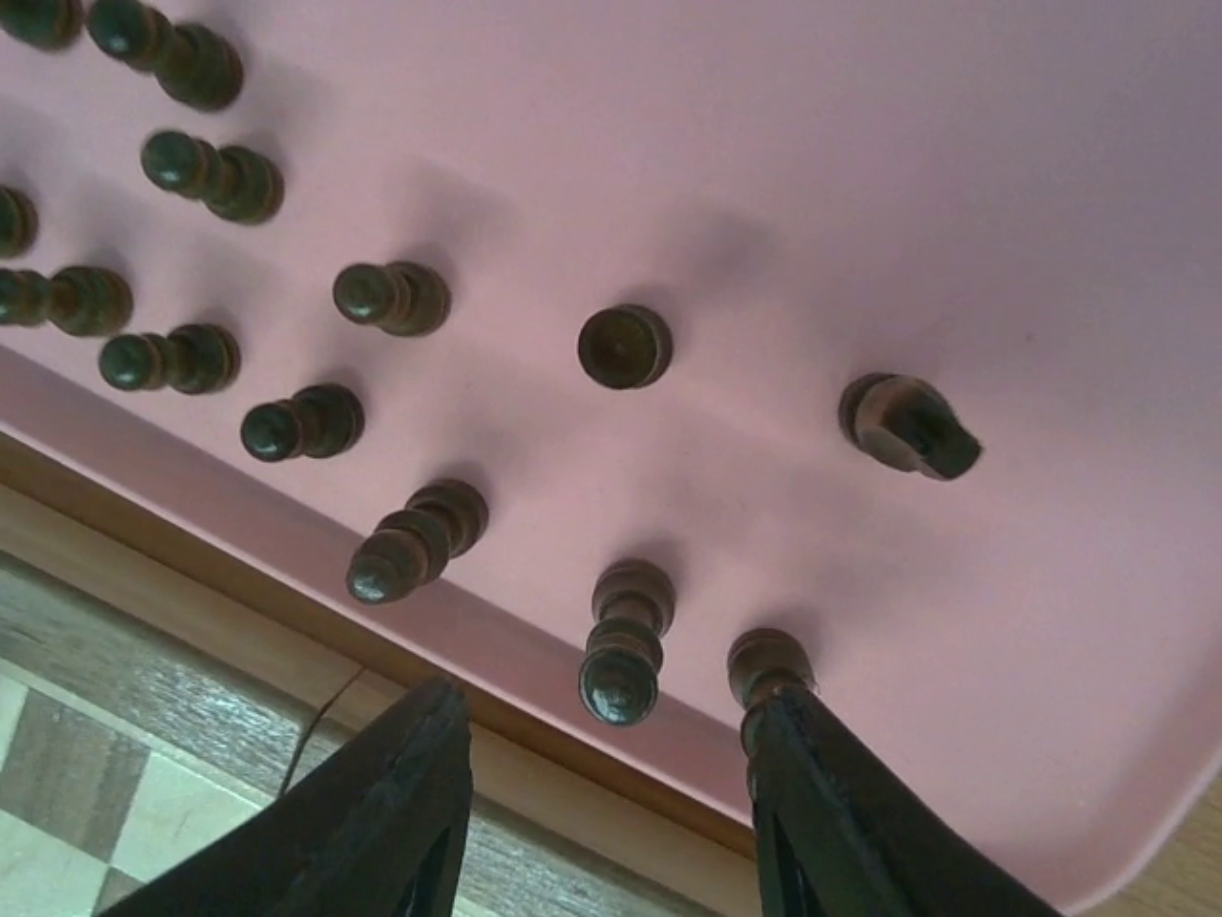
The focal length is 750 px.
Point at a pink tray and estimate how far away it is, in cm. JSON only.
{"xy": [965, 195], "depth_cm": 14.0}
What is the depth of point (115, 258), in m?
0.161
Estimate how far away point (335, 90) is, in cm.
15.0
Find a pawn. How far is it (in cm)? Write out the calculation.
Location: (235, 180)
Edge pixels: (146, 145), (279, 203)
Apparent span = sqrt((279 - 146)^2 + (203 - 145)^2) = 145 px
True span: about 2.6 cm
Depth = focal length * true span / apparent span = 750 * 2.6 / 145 = 13.4 cm
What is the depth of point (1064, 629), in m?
0.152
